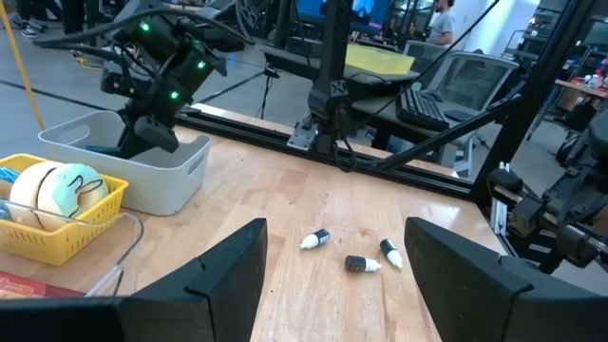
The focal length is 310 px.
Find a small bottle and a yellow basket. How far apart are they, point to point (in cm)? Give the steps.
Small bottle: at (317, 237), depth ≈ 44.5 cm
Yellow basket: at (49, 247), depth ≈ 31.1 cm
Offset across the image ≈ 27.9 cm
Depth offset = 44.5 − 31.1 = 13.4 cm
Distance = √(offset across the image² + depth offset²) = √(27.9² + 13.4²) = 31.0 cm
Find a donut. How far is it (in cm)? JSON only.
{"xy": [72, 190], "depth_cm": 32.7}
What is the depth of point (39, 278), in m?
0.312
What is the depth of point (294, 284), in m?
0.375
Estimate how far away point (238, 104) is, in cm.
352.6
